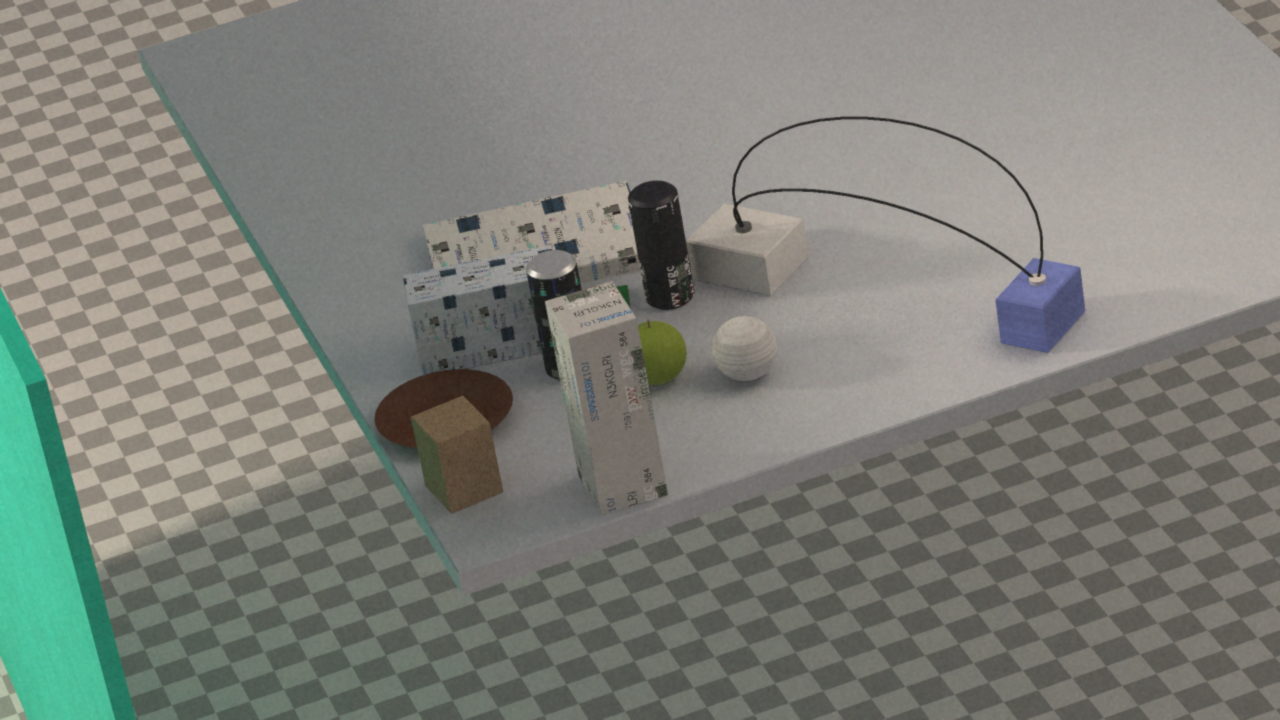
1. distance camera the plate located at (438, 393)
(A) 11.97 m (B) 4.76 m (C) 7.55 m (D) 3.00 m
B
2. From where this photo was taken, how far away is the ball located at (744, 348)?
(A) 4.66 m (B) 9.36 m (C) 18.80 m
A
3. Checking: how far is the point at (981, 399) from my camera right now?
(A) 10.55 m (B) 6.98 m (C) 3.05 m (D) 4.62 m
D
